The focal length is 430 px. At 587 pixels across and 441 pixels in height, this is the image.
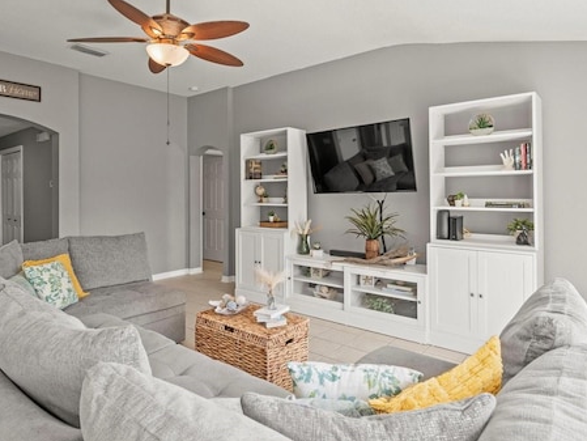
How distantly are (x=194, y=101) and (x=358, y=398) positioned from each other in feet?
19.5

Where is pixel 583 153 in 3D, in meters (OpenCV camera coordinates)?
(2.29, -0.54, 3.40)

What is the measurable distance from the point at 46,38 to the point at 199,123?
259cm

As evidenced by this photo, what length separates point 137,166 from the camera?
5.98 meters

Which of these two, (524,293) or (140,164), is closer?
(524,293)

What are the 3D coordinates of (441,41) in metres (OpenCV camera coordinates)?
(1.40, -1.71, 3.97)

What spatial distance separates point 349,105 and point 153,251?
139 inches

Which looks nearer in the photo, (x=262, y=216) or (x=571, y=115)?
(x=571, y=115)

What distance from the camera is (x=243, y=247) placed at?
5296 millimetres

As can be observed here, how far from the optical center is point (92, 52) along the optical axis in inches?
175

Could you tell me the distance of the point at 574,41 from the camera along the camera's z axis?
336 centimetres

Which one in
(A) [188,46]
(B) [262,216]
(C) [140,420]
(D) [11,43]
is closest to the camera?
(C) [140,420]

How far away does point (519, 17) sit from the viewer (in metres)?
3.01

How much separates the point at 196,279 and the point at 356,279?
116 inches

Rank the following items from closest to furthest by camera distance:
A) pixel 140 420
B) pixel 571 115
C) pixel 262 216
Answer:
pixel 140 420
pixel 571 115
pixel 262 216

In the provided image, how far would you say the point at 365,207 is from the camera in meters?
4.70

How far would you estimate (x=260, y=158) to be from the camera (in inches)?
211

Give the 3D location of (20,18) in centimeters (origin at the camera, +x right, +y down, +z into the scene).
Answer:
(-241, -177, 354)

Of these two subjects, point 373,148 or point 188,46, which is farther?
point 373,148

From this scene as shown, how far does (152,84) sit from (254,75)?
1529 mm

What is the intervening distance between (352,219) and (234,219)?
2147mm

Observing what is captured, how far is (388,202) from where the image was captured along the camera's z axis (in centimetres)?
455

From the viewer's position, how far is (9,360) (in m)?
1.26
